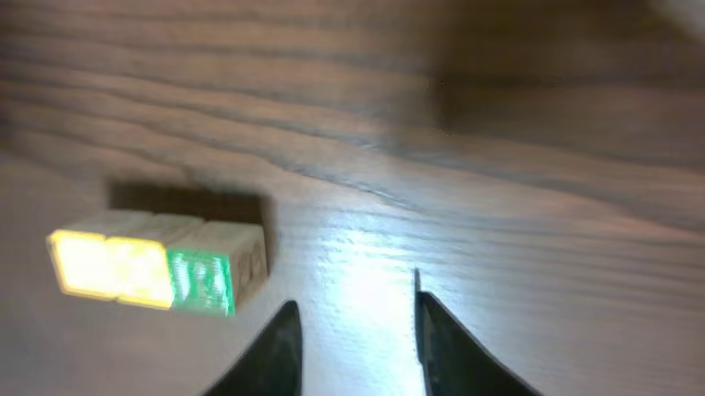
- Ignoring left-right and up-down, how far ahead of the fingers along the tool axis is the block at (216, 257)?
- 1.8 inches
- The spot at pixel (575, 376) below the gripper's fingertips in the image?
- yes
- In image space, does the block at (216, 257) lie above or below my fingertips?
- above
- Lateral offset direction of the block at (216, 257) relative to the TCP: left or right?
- left
